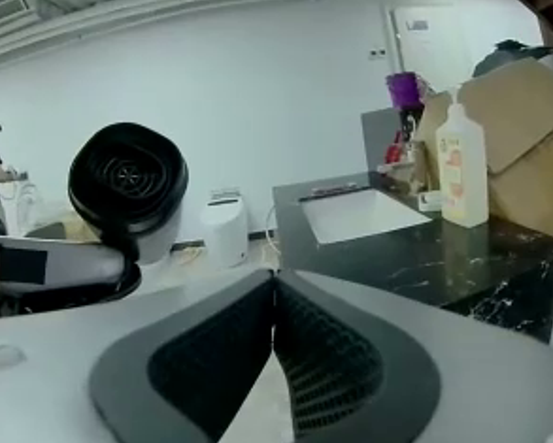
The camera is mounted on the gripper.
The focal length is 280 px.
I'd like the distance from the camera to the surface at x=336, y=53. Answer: About 263.4 cm.
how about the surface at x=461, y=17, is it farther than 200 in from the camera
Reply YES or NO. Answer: NO.
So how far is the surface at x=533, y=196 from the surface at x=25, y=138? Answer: About 429.6 cm.
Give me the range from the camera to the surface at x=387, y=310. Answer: About 9.0 cm.
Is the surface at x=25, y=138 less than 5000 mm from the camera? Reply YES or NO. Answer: YES.
